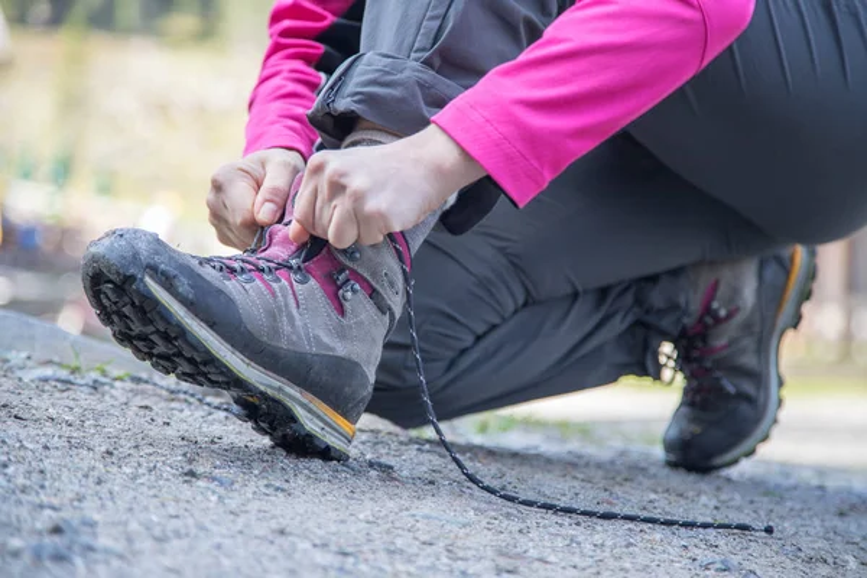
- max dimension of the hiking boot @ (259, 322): 0.26 m
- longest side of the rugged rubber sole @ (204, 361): 0.27 m
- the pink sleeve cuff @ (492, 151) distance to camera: 1.29 m
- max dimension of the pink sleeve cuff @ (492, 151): 0.10 m
